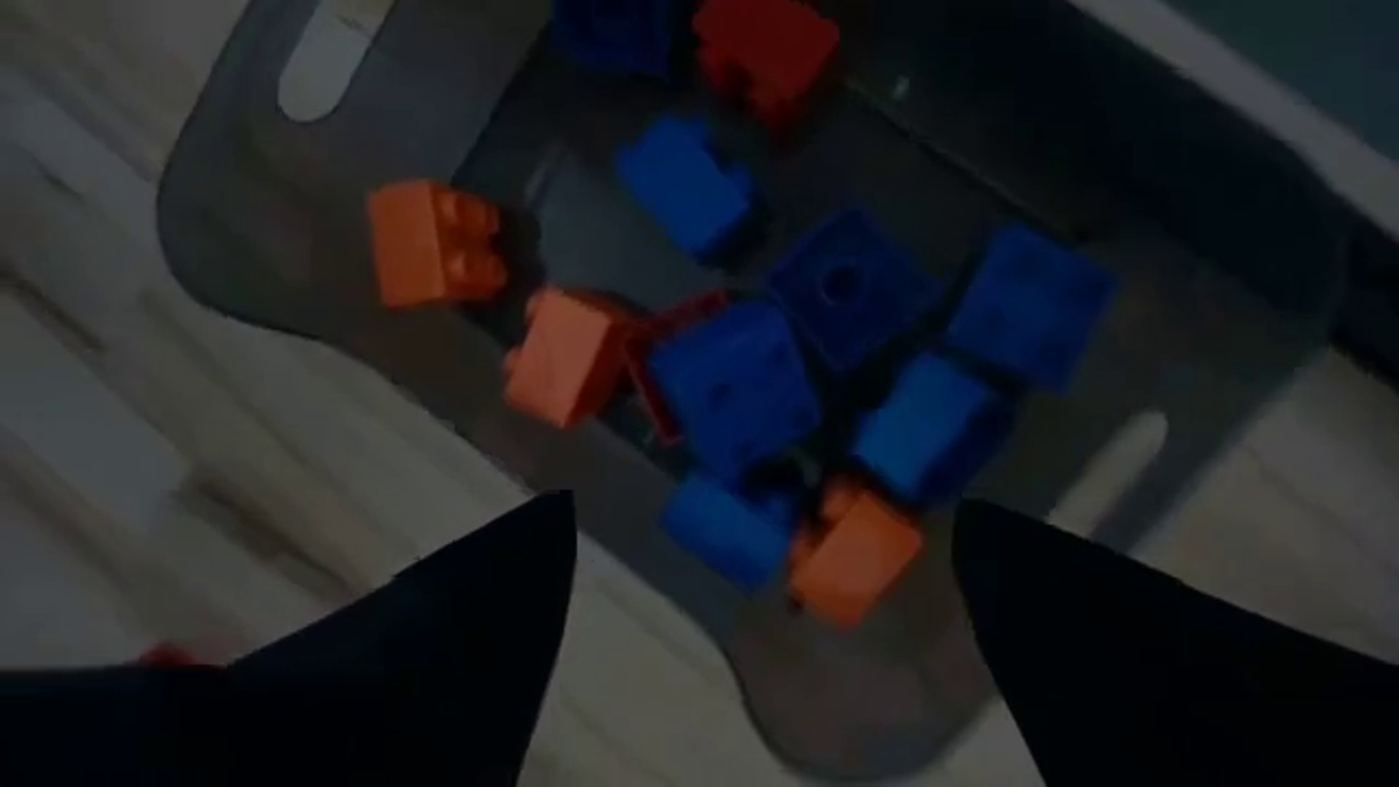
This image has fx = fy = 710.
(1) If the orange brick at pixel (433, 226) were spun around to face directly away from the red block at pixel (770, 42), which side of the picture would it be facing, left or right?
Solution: left
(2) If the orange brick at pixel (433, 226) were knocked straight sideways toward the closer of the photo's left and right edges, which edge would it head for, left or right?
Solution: left
